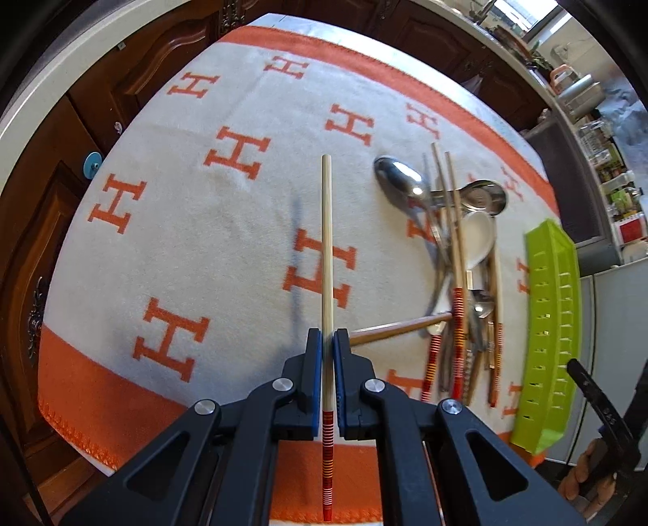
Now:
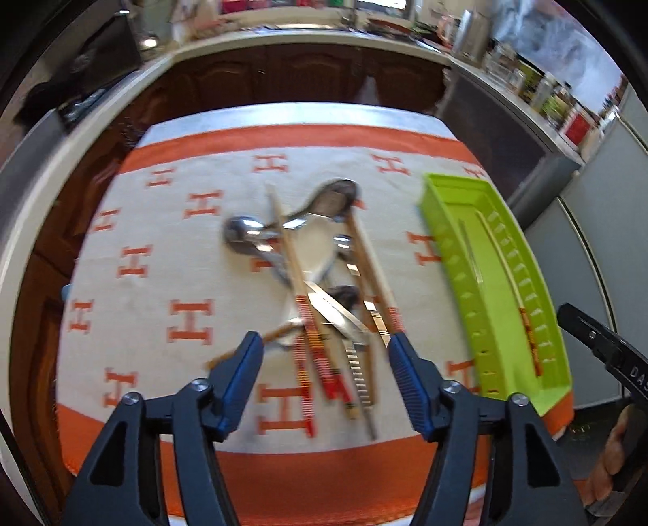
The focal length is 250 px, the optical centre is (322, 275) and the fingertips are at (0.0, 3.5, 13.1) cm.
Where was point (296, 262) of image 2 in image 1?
[461, 250]
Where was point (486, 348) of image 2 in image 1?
[538, 381]
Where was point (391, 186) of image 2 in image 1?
[511, 205]
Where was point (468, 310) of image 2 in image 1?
[537, 346]
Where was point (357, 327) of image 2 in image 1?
[480, 333]
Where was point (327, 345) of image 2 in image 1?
[463, 345]
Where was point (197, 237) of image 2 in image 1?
[343, 160]
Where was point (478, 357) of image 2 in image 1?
[526, 386]
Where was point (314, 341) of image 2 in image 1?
[460, 339]
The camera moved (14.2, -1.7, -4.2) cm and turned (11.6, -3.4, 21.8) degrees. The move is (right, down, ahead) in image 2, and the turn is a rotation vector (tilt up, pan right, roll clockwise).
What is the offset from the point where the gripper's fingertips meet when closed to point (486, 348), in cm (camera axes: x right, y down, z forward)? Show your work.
Match in image 1: (538, 381)
Lens distortion: too large to triangulate
Depth by eye ≈ 19.2 cm
Right of the camera ≈ 15.5 cm
Down from the camera ≈ 6.9 cm
Offset = (right, down, depth) - fingertips = (15.5, 6.9, 19.2) - (0.0, 3.5, 13.1) = (15.5, 3.4, 6.1) cm
Would closing now pinch that exact spot? no
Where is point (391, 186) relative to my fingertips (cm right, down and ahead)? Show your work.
Match in image 1: (511, 205)
Lens distortion: too large to triangulate
Depth by eye ≈ 31.3 cm
Right of the camera ≈ 9.3 cm
Down from the camera ≈ -12.0 cm
Offset = (right, down, depth) - fingertips = (9.3, -12.0, 31.3) - (0.0, 3.5, 13.1) = (9.3, -15.5, 18.2) cm
Would closing now pinch that exact spot? no
